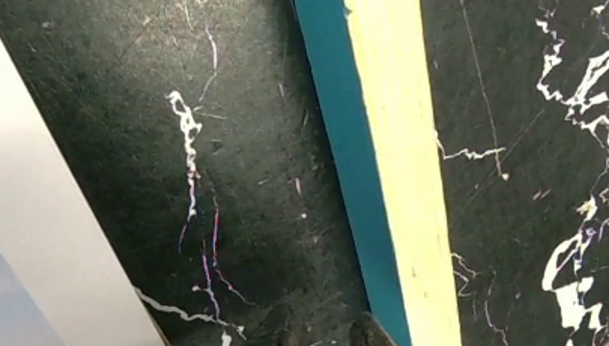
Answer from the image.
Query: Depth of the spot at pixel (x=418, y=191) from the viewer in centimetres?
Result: ~14.5 cm
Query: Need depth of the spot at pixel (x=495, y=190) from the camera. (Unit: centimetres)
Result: ~17.9 cm
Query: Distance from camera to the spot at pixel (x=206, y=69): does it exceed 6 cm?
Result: yes
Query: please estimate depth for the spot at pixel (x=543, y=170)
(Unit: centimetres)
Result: ~18.6 cm
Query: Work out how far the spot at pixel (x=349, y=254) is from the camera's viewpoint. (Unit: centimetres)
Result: ~16.2 cm
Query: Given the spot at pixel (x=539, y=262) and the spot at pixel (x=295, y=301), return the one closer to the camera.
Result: the spot at pixel (x=295, y=301)
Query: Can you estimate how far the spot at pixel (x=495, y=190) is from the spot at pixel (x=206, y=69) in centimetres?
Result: ~9.3 cm
